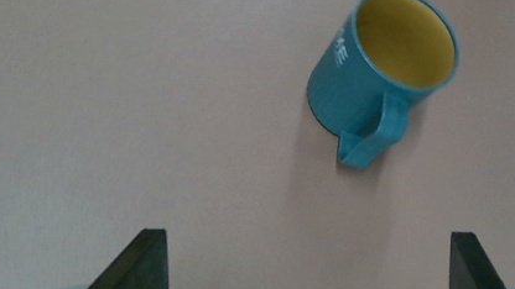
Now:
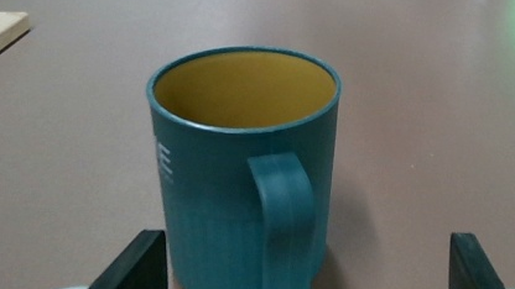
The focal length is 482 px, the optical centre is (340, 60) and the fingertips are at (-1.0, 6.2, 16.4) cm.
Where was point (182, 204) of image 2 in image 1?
[335, 78]
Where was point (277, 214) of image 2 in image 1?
[382, 135]
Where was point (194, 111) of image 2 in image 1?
[371, 26]
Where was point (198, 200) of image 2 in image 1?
[346, 85]
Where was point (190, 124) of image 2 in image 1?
[364, 56]
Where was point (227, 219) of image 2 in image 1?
[354, 101]
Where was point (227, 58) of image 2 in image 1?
out of view
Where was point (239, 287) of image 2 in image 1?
[339, 125]
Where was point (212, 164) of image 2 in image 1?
[365, 82]
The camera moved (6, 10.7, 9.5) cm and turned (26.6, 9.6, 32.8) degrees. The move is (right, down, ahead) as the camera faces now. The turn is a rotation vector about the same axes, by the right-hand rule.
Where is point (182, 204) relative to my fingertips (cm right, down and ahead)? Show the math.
In image 1: (335, 78)
Lens distortion: small
With the camera's turn undone = (335, 78) rotated by (-26.6, -9.6, -32.8) degrees = (333, 338)
Shift in x = 333 − 182 = 151 px
Pixels from centre = 333 − 340 = -7 px
Depth = (focal length × move right − pixels from centre × move ahead) ÷ shift = (482 × 6 − (-7) × 9.5) ÷ 151 = (2892 − (-66.5)) ÷ 151 = 2958.5 ÷ 151 = 19.6 cm
Right of the camera = (x − centre x) × depth ÷ focal length = (182 − 340) × 19.6 ÷ 482 = -6.4 cm
Down from the camera = (y − centre y) × depth ÷ focal length = (204 − 60) × 19.6 ÷ 482 = 5.9 cm
From the fingertips = (right, down, depth) − fingertips = (-6.4, 5.9, 19.6) − (-1.0, 6.2, 16.4) = (-5.4, -0.3, 3.2) cm
Between the fingers? no
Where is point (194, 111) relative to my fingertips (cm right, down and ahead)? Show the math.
In image 1: (371, 26)
Lens distortion: small
With the camera's turn undone = (371, 26) rotated by (-26.6, -9.6, -32.8) degrees = (334, 259)
Shift in y = 259 − 111 = 148 px
Pixels from centre = 259 − 60 = 199 px
Depth = (focal length × move down − pixels from centre × move ahead) ÷ shift = (482 × 10.7 − 199 × 9.5) ÷ 148 = (5157.4 − 1890.5) ÷ 148 = 3266.9 ÷ 148 = 22.1 cm
Right of the camera = (x − centre x) × depth ÷ focal length = (194 − 340) × 22.1 ÷ 482 = -6.7 cm
Down from the camera = (y − centre y) × depth ÷ focal length = (111 − 60) × 22.1 ÷ 482 = 2.3 cm
From the fingertips = (right, down, depth) − fingertips = (-6.7, 2.3, 22.1) − (-1.0, 6.2, 16.4) = (-5.7, -3.9, 5.7) cm
Between the fingers? no
